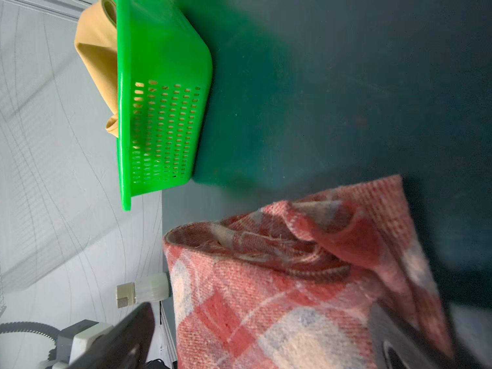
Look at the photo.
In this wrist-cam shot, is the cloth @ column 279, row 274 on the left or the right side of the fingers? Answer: right
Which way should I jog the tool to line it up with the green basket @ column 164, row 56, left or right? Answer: left
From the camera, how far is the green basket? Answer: 22.2 cm
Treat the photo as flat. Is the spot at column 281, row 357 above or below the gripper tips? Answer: below
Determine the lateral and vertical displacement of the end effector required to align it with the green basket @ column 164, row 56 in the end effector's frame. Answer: 9.3 cm left / 10.0 cm up
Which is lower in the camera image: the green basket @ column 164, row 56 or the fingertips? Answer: the fingertips
